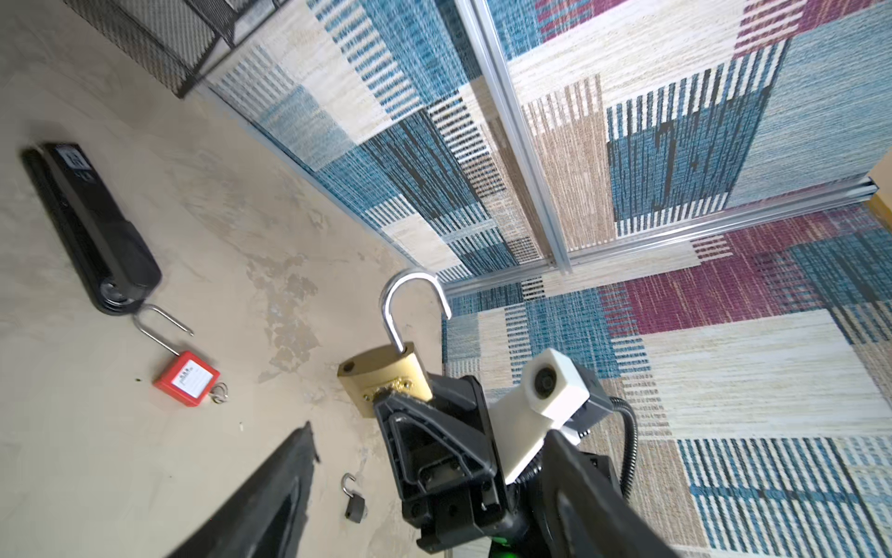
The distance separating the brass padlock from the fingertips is 85 millimeters.
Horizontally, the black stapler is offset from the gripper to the left.
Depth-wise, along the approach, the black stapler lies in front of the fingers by 194 millimeters.
